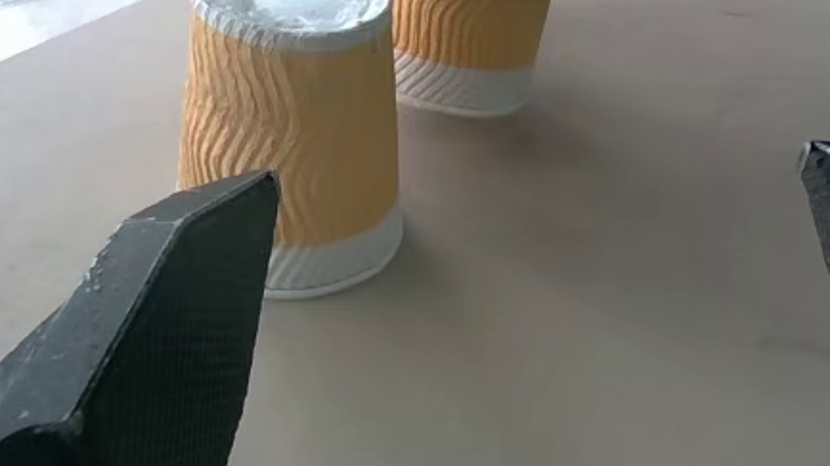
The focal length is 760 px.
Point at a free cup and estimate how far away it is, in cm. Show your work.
Pixel: (289, 125)
Edges: (183, 129), (397, 118)
Span in the image = √((397 - 183)² + (129 - 118)²) = 214 px
Actual span ≈ 6.0 cm
Distance from the camera = focal length · actual span / span in the image = 760 · 6.0 / 214 = 21.3 cm
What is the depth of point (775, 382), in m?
0.224
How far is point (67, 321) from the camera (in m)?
0.064
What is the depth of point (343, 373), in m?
0.202
